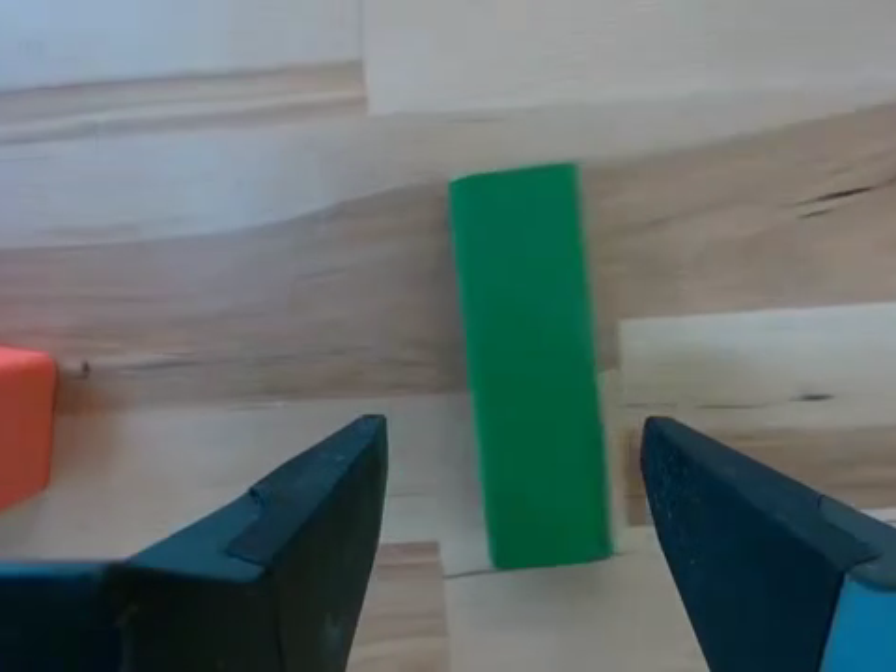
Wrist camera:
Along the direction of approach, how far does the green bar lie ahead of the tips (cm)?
0.5
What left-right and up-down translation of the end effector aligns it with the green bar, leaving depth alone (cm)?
0.1 to the left, then 1.4 up
